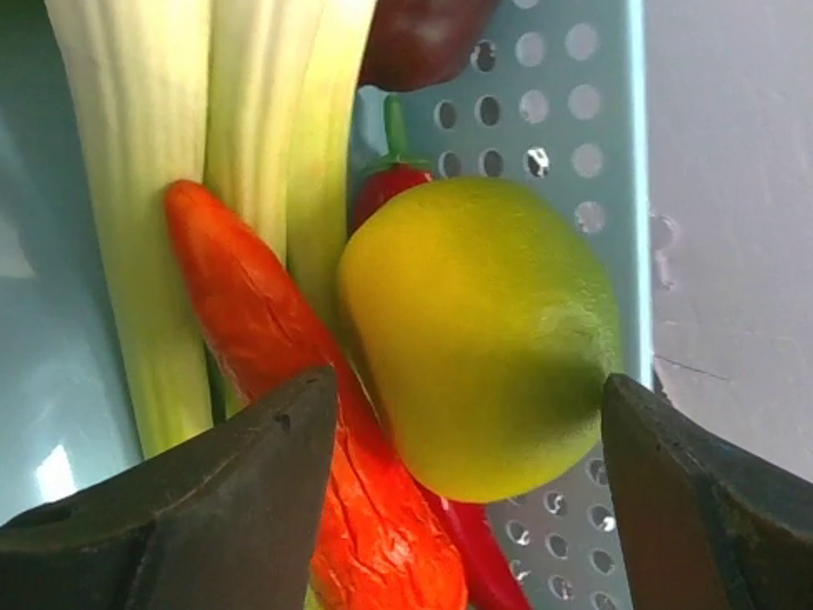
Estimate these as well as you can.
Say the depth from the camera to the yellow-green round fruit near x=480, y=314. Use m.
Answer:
0.145 m
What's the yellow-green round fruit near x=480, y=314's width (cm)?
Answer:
5.7 cm
